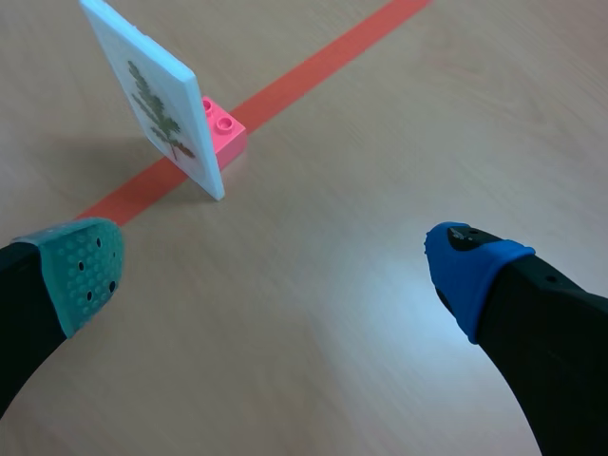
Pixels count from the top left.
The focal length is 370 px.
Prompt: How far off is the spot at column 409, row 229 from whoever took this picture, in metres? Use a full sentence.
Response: The spot at column 409, row 229 sits 0.220 metres from the camera.

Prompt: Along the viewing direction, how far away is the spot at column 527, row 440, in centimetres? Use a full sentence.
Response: From where the picture was taken, the spot at column 527, row 440 is about 18.7 centimetres away.

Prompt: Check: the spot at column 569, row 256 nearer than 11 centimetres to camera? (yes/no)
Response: No.

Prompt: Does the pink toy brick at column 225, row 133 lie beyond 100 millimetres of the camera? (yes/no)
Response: Yes.

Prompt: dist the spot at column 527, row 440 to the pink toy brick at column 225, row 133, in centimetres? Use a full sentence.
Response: In the real scene, the spot at column 527, row 440 and the pink toy brick at column 225, row 133 are separated by 22.9 centimetres, point to point.

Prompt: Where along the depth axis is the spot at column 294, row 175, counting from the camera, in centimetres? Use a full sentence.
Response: The distance from the camera to the spot at column 294, row 175 is 22.4 centimetres.

